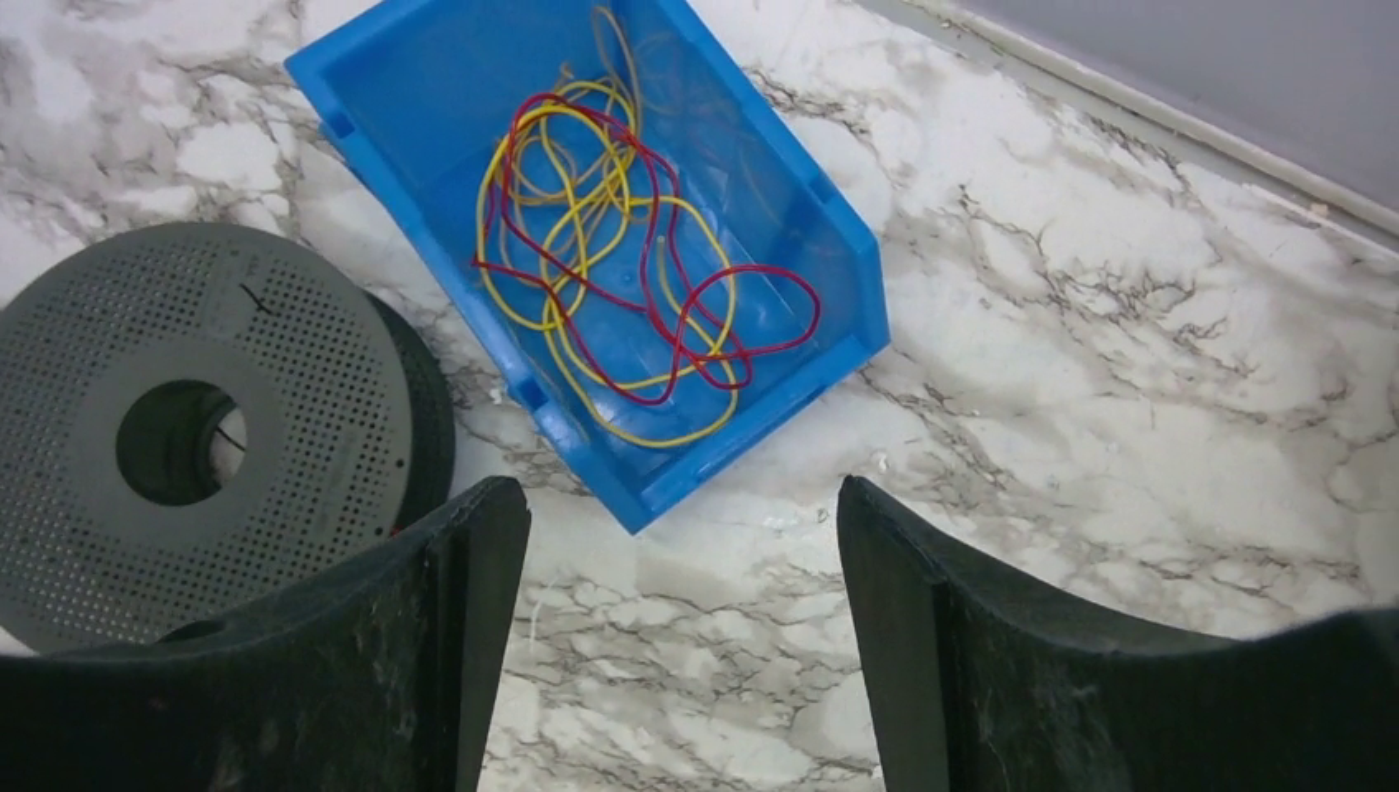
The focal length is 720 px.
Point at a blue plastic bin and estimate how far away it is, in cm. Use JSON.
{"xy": [419, 78], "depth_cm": 32.3}
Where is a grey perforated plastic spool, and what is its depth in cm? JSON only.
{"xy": [207, 304], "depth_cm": 31.4}
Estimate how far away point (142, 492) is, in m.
0.31
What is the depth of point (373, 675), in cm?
8.2
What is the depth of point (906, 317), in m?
0.40
